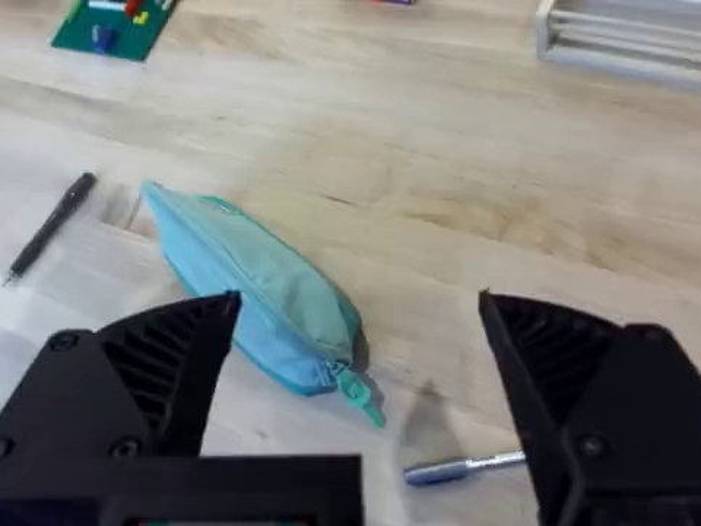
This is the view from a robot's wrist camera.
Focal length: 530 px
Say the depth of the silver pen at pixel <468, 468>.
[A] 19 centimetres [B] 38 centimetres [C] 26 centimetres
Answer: [B]
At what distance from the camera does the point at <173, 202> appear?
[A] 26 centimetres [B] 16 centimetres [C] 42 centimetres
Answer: [C]
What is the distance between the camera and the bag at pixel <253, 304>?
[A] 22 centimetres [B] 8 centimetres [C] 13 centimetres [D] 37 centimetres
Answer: [D]
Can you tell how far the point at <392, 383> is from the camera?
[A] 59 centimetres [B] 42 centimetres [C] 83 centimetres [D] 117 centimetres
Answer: [B]
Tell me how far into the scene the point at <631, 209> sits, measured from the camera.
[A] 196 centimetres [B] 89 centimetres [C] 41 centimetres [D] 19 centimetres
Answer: [C]
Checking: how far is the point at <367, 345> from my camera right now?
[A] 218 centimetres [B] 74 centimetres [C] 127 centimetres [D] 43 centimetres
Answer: [D]
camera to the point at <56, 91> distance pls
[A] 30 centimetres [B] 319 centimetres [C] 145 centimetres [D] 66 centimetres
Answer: [D]
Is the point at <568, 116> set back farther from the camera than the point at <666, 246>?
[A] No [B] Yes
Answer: [B]
